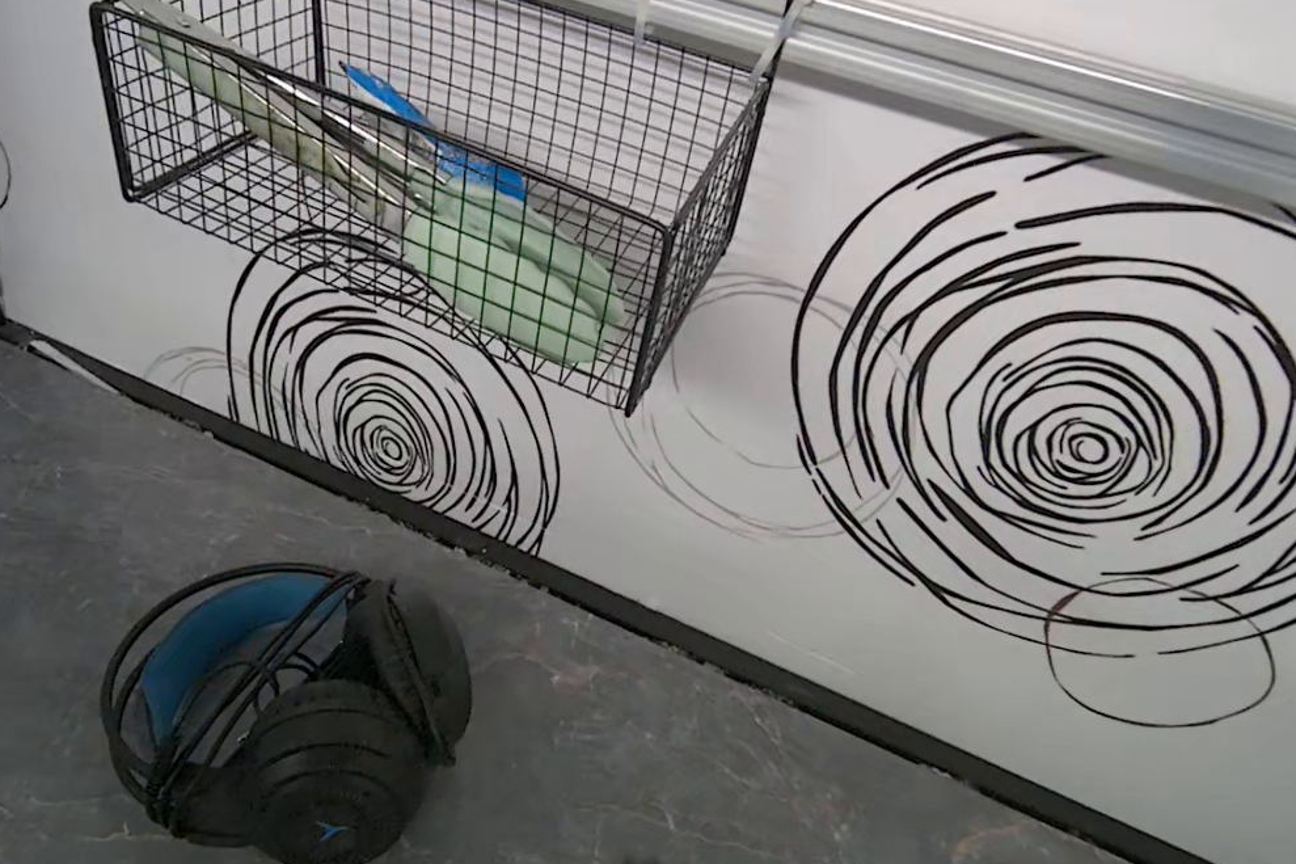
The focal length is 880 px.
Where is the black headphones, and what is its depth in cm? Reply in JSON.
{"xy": [295, 698], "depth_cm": 47.7}
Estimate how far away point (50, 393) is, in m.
0.75
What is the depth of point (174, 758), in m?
0.47
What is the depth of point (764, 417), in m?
0.57
